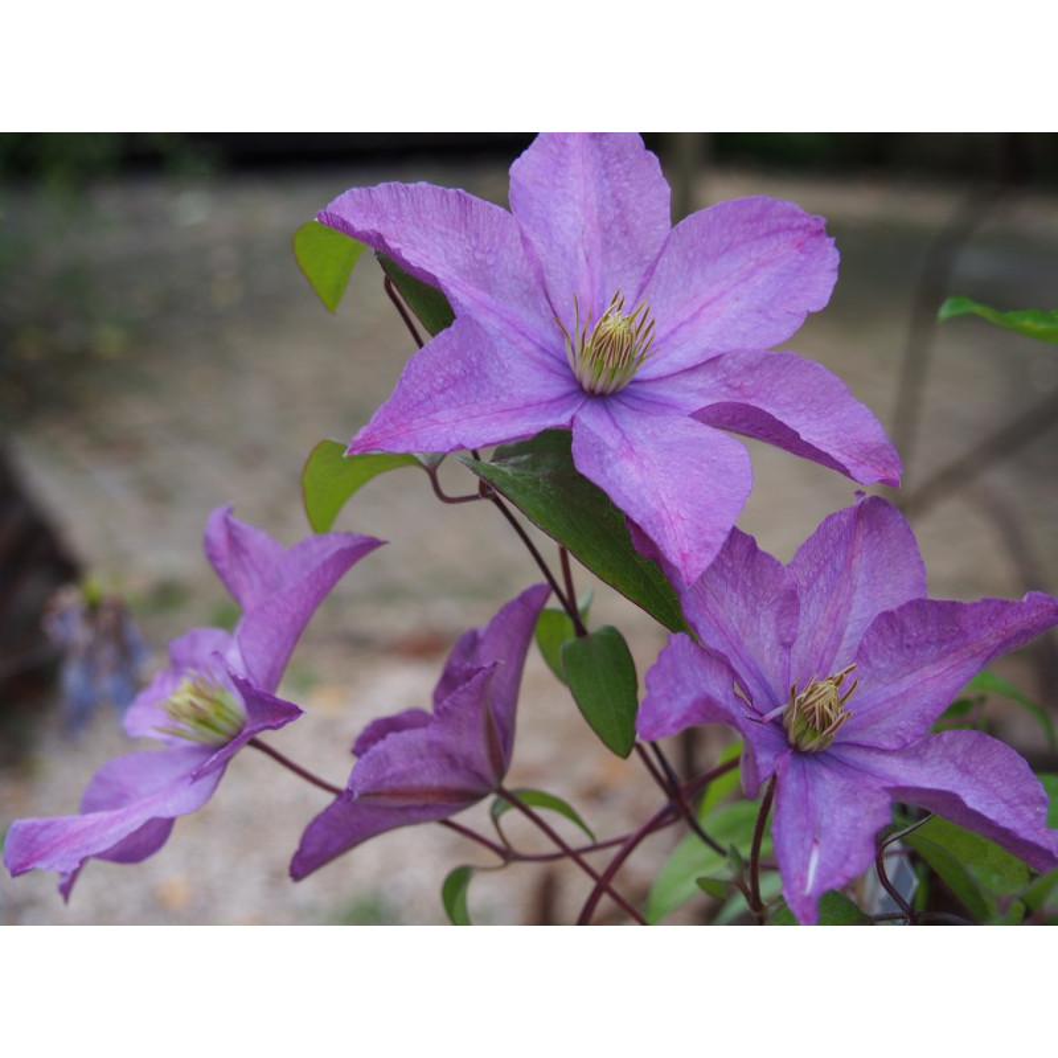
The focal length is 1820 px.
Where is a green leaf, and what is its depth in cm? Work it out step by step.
Position in the image: (577, 517)
Edge pixels: (503, 446), (685, 626)
Span in the image = √((685 - 503)² + (626 - 446)²) = 256 px
True span ≈ 4.8 cm
Distance from the camera = focal length · true span / span in the image = 1820 · 4.8 / 256 = 34.1 cm
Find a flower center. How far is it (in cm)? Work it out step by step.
Position in the image: (609, 345)
Edge pixels: (578, 381), (646, 303)
Span in the image = √((646 - 578)² + (381 - 303)²) = 103 px
True span ≈ 2.0 cm
Distance from the camera = focal length · true span / span in the image = 1820 · 2.0 / 103 = 35.3 cm
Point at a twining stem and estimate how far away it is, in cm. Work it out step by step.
Position in the image: (573, 854)
Edge pixels: (497, 787), (644, 925)
Span in the image = √((644 - 497)² + (925 - 787)²) = 202 px
True span ≈ 4.5 cm
Distance from the camera = focal length · true span / span in the image = 1820 · 4.5 / 202 = 40.5 cm
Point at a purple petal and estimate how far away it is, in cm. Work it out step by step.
Position in the image: (471, 396)
Edge pixels: (352, 441), (571, 374)
Span in the image = √((571 - 352)² + (441 - 374)²) = 229 px
True span ≈ 4.2 cm
Distance from the camera = focal length · true span / span in the image = 1820 · 4.2 / 229 = 33.4 cm
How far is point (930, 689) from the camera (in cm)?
35.1
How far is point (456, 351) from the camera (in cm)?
33.7
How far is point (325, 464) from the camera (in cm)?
40.5
